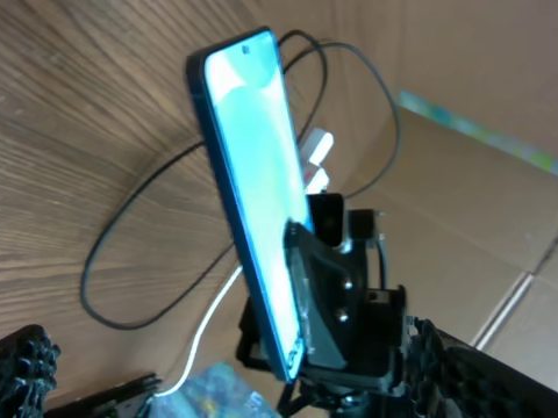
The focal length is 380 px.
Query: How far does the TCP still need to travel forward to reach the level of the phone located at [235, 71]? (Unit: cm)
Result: 7.7 centimeters
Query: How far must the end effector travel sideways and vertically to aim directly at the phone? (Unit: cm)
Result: right: 0.1 centimeters; up: 5.7 centimeters
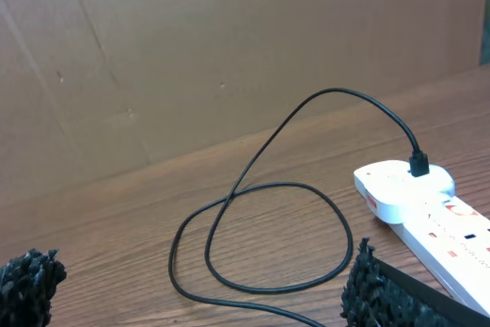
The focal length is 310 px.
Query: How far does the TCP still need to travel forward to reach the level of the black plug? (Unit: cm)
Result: 16.6 centimeters
